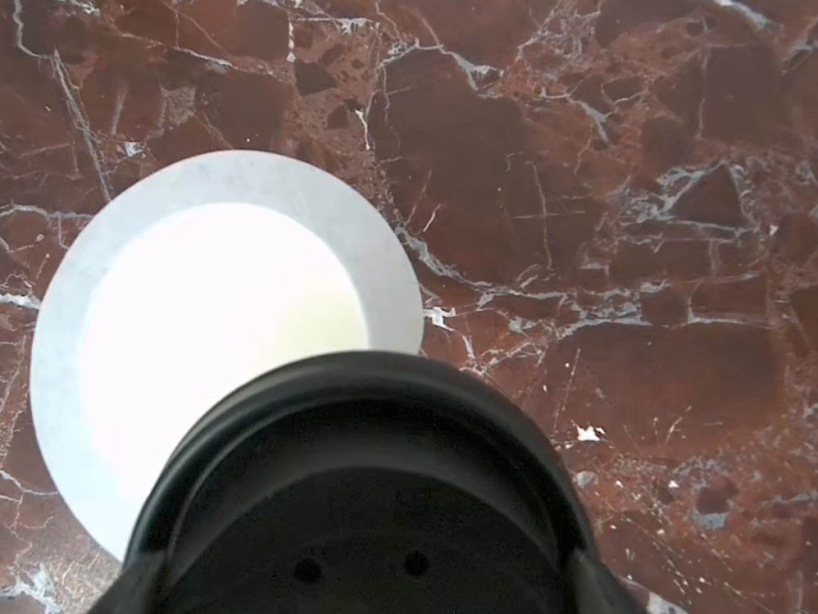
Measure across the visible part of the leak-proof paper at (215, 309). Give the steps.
Actual span ≈ 12.0 cm
Opposite edges: (35, 435), (369, 203)
Apparent span = √((369 − 35)² + (435 − 203)²) = 407 px
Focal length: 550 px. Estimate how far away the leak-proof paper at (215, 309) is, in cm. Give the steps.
Distance from the camera = focal length × actual span / apparent span = 550 × 12.0 / 407 = 16.2 cm
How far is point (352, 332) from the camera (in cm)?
16.9
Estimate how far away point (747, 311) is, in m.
0.332
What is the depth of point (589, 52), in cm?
37.1
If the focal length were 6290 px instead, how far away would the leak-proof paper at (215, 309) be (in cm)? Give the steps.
Distance from the camera = focal length × actual span / apparent span = 6290 × 12.0 / 407 = 185.5 cm
